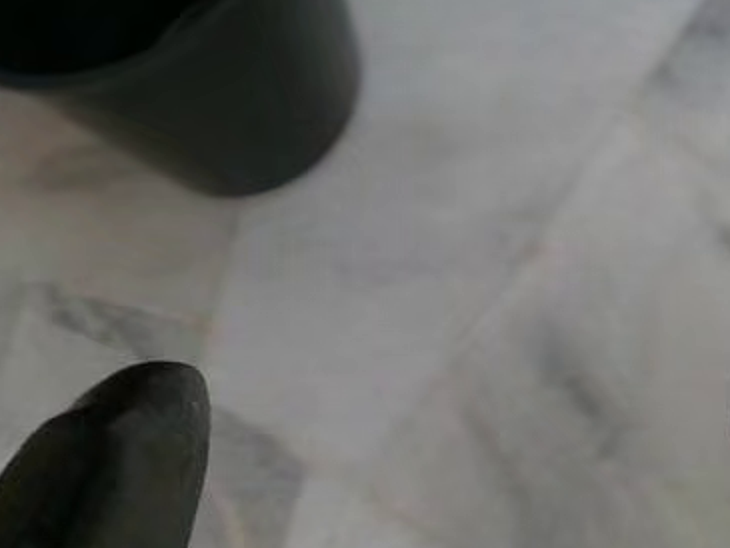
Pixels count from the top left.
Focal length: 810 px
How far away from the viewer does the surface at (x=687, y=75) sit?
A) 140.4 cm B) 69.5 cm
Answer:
B
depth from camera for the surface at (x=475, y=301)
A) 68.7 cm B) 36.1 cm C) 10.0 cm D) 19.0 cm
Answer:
A
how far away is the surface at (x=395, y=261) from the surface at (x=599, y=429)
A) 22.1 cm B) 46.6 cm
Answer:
A
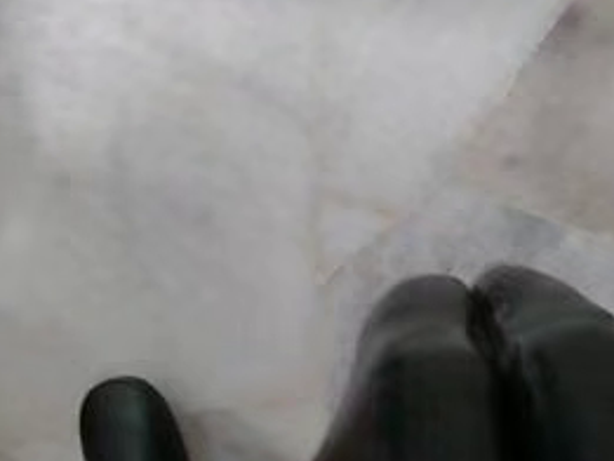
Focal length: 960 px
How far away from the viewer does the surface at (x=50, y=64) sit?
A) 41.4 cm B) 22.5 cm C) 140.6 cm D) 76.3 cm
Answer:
D
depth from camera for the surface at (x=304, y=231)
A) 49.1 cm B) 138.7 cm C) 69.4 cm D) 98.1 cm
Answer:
C
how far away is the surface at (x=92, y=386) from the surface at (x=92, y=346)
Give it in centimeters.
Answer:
3.0 cm.
